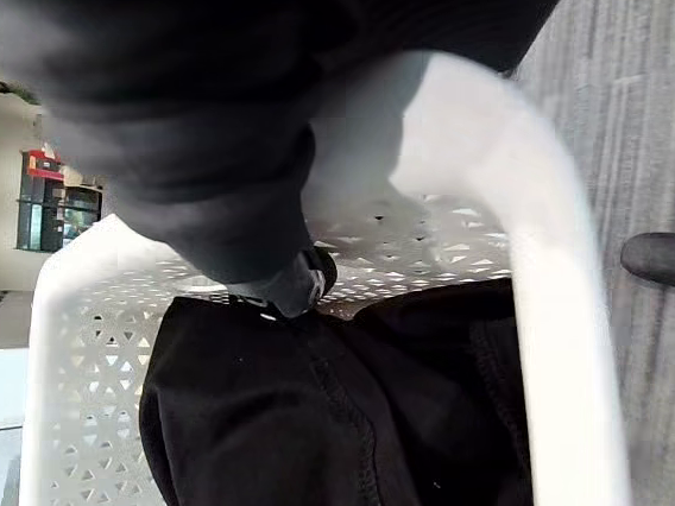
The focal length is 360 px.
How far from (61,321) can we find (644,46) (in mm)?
783

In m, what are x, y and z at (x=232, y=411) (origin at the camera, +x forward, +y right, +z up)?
(0.120, -0.036, -0.054)

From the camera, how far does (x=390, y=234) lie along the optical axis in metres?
0.093

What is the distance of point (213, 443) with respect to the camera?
0.388 ft

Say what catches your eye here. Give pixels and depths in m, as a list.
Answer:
- black cloth (358, 418): 0.109 m

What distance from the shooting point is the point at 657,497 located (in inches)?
19.26

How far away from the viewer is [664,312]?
19.88 inches

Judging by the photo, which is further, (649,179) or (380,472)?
(649,179)

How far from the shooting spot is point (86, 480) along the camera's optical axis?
0.170 m

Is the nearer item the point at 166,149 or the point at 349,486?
the point at 166,149

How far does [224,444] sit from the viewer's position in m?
0.117

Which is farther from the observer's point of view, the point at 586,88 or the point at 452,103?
the point at 586,88

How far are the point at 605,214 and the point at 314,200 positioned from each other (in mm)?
662

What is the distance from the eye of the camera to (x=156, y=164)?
5.2 cm

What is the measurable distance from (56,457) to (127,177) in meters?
0.182

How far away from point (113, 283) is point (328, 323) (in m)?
0.094

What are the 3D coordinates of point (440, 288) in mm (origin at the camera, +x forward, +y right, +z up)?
(131, 38, -13)

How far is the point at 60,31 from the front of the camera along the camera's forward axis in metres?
0.040
